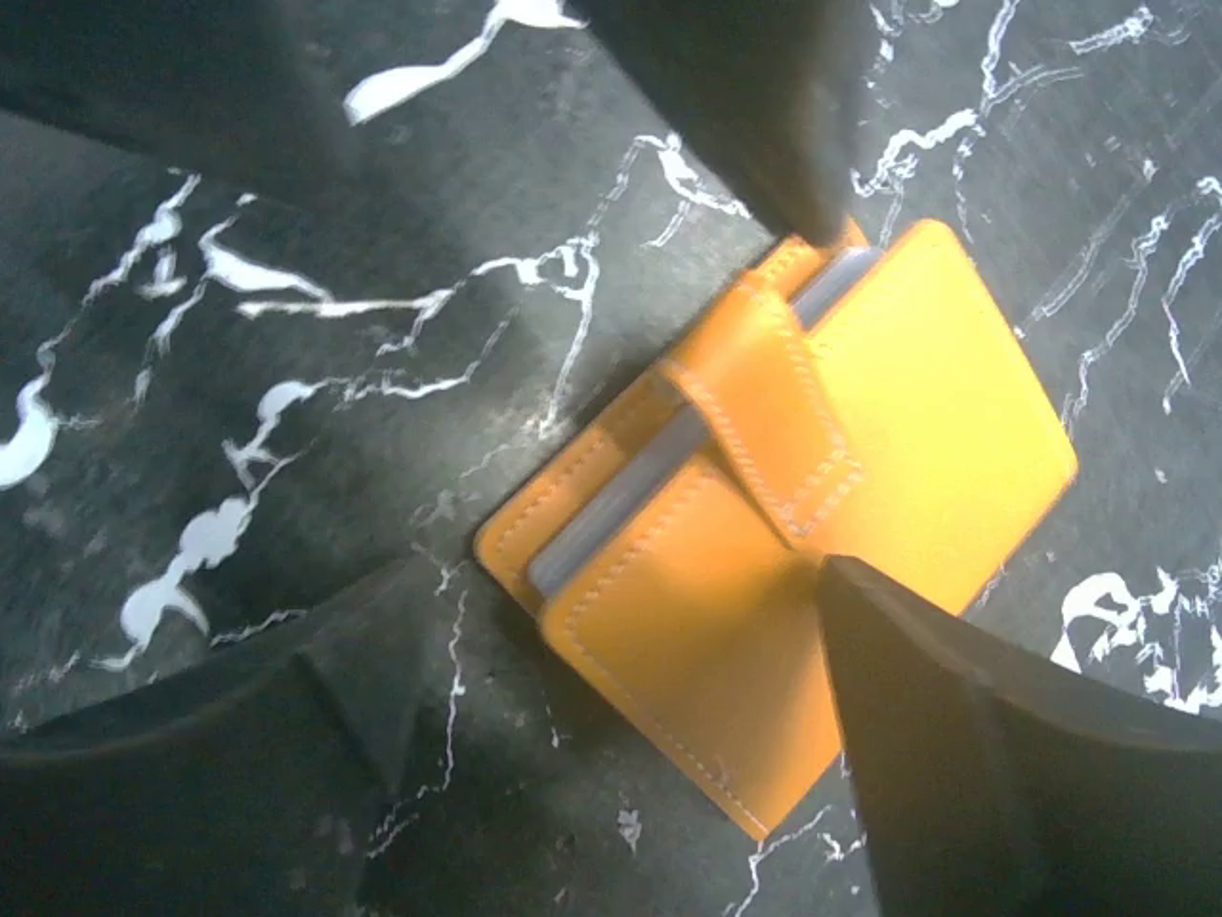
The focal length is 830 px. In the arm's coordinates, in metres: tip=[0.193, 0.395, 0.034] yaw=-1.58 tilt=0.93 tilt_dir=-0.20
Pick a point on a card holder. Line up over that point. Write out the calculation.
Card holder: at (884, 457)
Going straight down, the gripper lands at: (624, 573)
Offset right in the picture: about 0.048 m
Offset up in the picture: about 0.020 m
Picture right, in the arm's axes = (cos(yaw), sin(yaw)) = (cos(-1.58), sin(-1.58)) = (-0.009, -1.000)
Picture up, in the arm's axes = (-sin(yaw), cos(yaw)) = (1.000, -0.009)
Move = offset right * picture right + offset up * picture up = 0.048 * (-0.009, -1.000) + 0.020 * (1.000, -0.009) = (0.020, -0.048) m
New position = tip + move = (0.193, 0.395) + (0.020, -0.048) = (0.213, 0.347) m
Length of the move = sqrt(0.020^2 + (-0.048)^2) = 0.052 m
Lined up already (within 0.02 m)? 0.052 >= 0.02, so no
